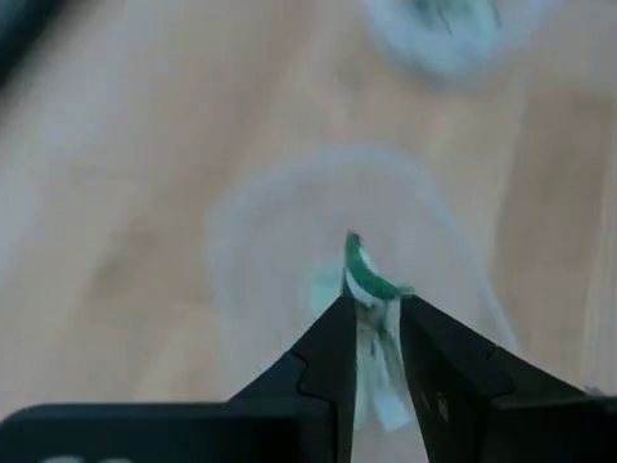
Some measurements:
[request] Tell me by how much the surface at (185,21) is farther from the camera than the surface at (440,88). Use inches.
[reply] 1.6 inches
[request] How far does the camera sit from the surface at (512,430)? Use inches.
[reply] 2.0 inches
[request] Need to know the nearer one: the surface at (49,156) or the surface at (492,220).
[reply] The surface at (492,220)
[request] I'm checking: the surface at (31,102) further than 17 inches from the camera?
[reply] No
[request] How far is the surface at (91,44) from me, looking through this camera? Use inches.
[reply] 11.1 inches
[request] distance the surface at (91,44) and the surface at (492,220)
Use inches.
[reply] 10.8 inches
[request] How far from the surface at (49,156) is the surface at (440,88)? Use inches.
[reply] 9.2 inches
